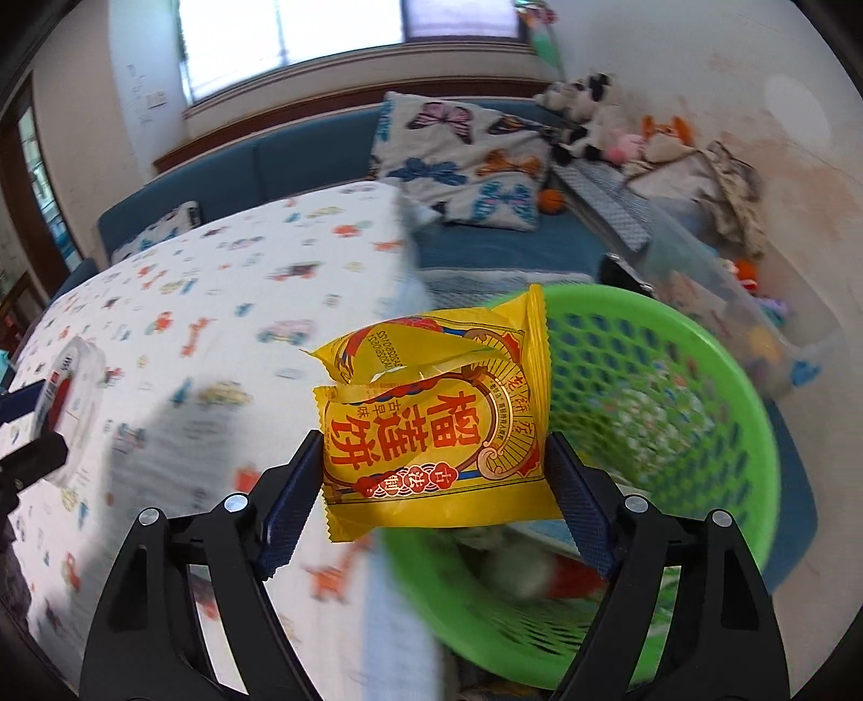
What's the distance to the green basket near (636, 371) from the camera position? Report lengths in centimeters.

I'd say 25.8 cm.

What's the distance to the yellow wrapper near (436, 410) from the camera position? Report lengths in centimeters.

I'd say 10.7 cm.

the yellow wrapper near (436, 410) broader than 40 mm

Yep.

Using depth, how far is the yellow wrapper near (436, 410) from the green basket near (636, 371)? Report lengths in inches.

They're about 9.3 in apart.

